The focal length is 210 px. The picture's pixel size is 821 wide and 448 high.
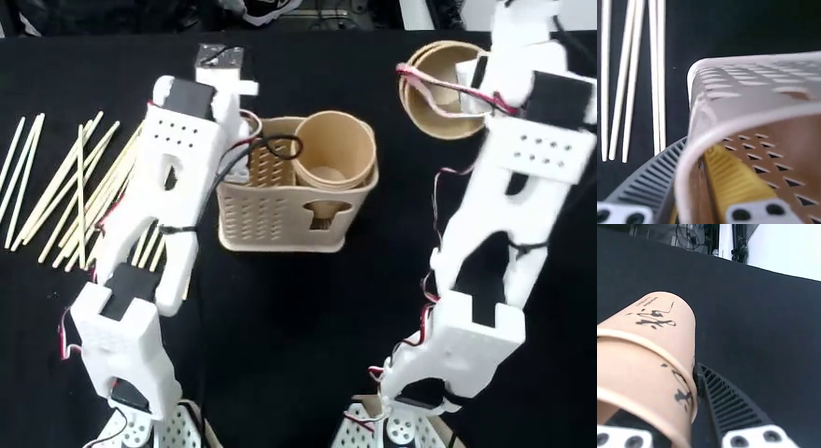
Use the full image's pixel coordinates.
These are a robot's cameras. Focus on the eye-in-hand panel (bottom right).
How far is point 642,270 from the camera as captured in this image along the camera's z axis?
13.48 inches

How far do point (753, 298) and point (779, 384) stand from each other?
0.502 ft

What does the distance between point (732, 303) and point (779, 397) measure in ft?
0.565

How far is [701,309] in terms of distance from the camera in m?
0.349

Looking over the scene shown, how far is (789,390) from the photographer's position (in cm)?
35.2

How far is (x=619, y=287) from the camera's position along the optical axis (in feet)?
1.074

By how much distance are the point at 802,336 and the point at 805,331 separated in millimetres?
13

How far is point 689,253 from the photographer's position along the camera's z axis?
369 millimetres

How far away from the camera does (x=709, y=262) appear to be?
0.374 m

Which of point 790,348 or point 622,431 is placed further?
point 790,348

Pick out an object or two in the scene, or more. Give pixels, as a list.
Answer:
- nested cups (629, 364)

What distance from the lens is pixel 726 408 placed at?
9.5 cm

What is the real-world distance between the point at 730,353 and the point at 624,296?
0.189 metres

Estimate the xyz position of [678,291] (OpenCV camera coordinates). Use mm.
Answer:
(-50, -74, 348)

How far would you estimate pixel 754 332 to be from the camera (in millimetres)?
361

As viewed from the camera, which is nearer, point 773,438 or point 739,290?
point 773,438

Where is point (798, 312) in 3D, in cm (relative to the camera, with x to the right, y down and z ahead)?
(16.5, -4.4, 39.3)
